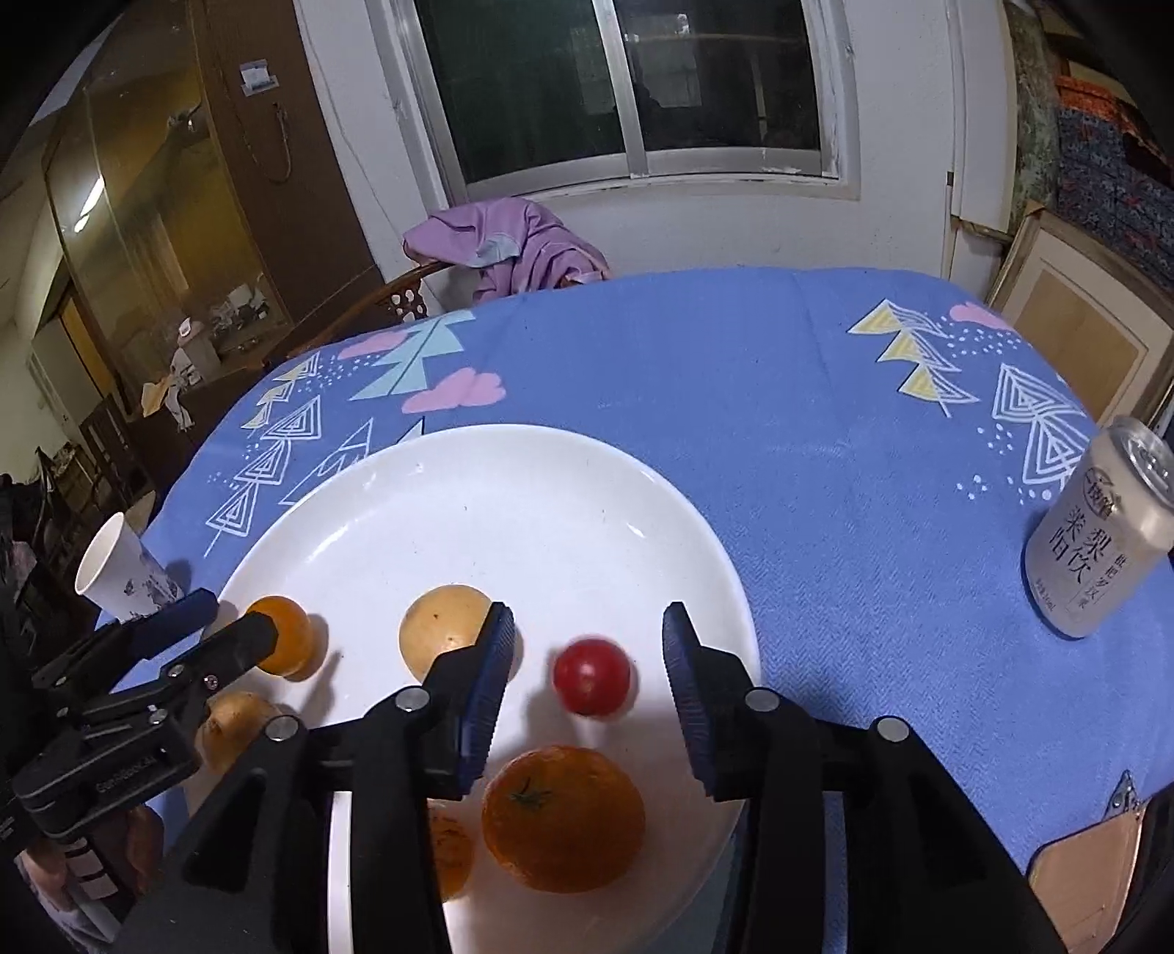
estimated width of the red tomato at (593, 671) (centimeters): 3
less depth (the red tomato at (593, 671) vs the white plate at (564, 528)): red tomato
